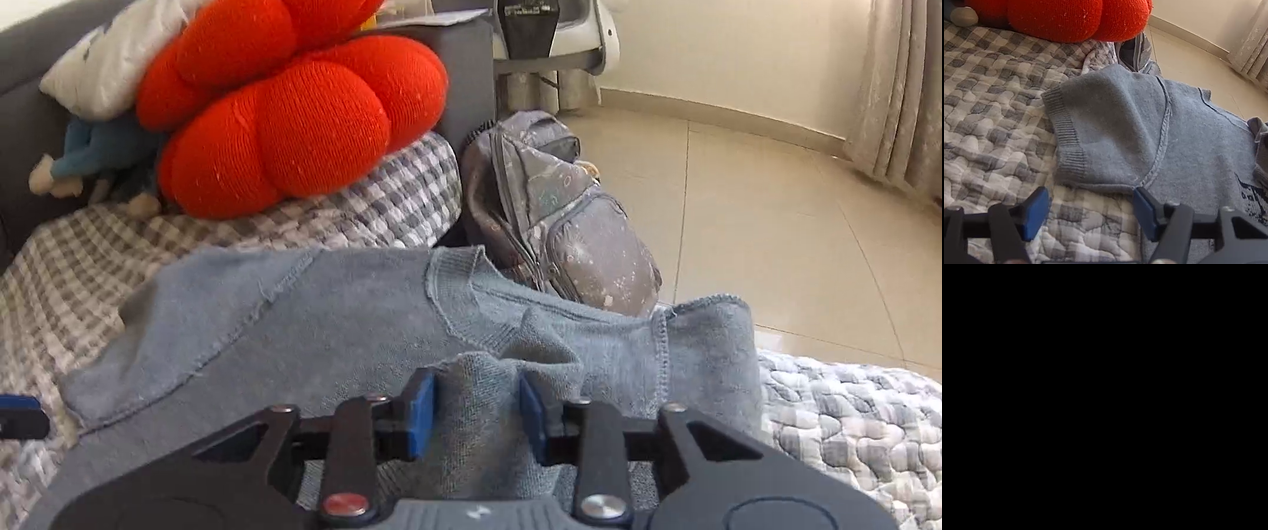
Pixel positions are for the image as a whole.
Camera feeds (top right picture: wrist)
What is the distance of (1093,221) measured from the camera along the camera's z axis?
17.1cm

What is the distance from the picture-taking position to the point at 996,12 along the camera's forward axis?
1.030 feet

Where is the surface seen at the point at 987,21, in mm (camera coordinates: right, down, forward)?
(-174, -165, 322)

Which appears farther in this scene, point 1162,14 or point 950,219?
point 1162,14

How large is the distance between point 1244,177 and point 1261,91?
2172mm

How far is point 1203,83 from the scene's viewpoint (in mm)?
1535

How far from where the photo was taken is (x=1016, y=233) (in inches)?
2.91

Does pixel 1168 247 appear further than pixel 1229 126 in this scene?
No

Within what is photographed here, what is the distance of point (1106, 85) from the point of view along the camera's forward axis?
0.254 meters

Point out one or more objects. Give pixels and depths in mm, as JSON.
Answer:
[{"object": "grey knit sweater", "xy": [1187, 137], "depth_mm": 282}]

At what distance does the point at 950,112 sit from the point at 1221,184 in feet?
0.908

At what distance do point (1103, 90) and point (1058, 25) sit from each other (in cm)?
13.7

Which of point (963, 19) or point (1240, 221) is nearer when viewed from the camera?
point (1240, 221)

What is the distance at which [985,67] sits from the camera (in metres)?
0.271

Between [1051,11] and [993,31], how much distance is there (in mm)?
88

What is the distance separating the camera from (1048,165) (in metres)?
0.201

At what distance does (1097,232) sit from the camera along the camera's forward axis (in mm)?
166

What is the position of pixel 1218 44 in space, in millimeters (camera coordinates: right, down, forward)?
(1059, -804, 2093)
